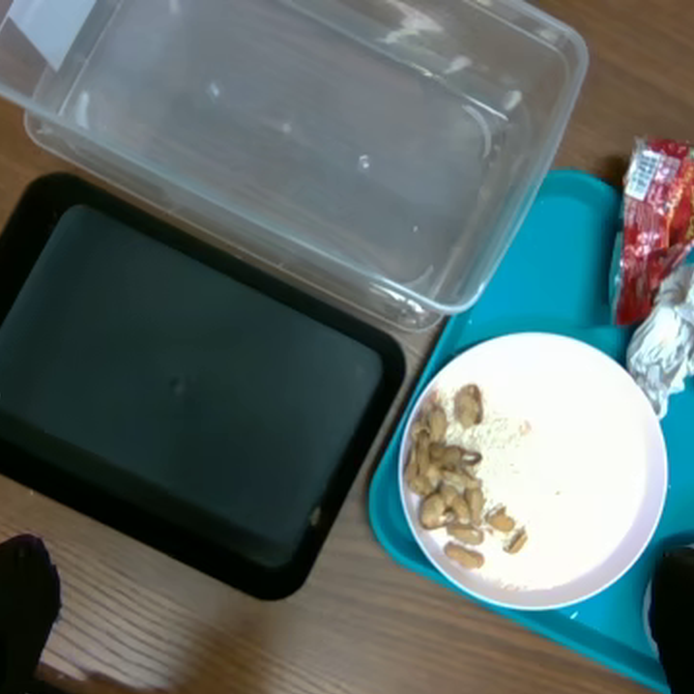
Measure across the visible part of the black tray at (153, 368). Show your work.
Actual span ≈ 19.9 cm
Opposite edges: (93, 516), (224, 253)
Span in pixels = √((224 − 93)² + (516 − 253)²) = 294 px
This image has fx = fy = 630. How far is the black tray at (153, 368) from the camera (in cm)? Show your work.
Distance = focal length × actual span ÷ span in pixels = 630 × 19.9 ÷ 294 = 42.6 cm
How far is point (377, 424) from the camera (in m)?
0.434
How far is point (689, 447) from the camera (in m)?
0.454
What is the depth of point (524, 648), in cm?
43.9
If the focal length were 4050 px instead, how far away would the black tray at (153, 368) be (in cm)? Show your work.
Distance = focal length × actual span ÷ span in pixels = 4050 × 19.9 ÷ 294 = 274.1 cm
